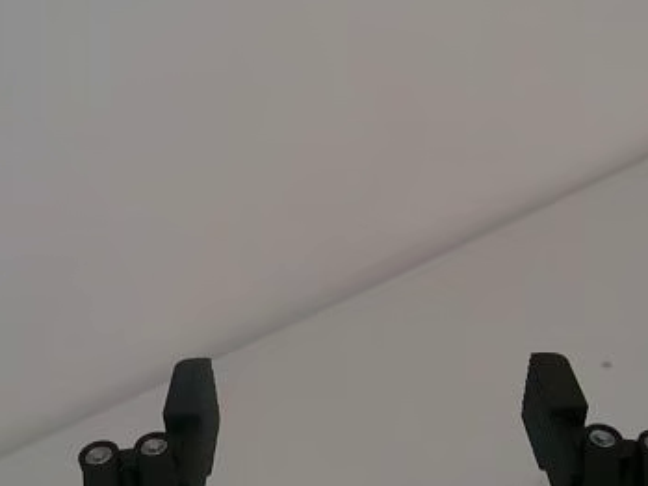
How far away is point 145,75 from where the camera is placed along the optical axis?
34.1 centimetres

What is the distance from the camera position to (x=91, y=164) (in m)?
0.341

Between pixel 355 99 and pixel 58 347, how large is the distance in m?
0.205

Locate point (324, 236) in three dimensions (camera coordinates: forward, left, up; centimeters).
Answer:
(43.4, 0.0, 0.3)

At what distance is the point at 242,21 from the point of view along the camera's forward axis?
0.358 meters

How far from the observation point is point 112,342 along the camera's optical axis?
14.92 inches

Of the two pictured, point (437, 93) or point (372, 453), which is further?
point (437, 93)

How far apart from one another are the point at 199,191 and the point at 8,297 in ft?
0.342

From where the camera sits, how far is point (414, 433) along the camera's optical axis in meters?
0.304

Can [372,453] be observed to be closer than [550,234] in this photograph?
Yes

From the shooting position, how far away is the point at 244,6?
35.6 centimetres

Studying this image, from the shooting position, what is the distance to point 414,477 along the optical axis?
282mm

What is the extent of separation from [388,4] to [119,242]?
190 mm

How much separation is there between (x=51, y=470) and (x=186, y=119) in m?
0.179

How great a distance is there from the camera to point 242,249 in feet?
1.329

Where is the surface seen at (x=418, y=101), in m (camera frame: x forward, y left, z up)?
(0.439, -0.056, 0.084)

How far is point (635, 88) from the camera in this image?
0.531 meters

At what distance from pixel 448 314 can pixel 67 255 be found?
191mm

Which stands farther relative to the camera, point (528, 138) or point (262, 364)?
point (528, 138)

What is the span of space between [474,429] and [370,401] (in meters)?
0.049

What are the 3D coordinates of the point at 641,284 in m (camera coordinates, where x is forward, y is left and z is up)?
(0.384, -0.170, -0.022)
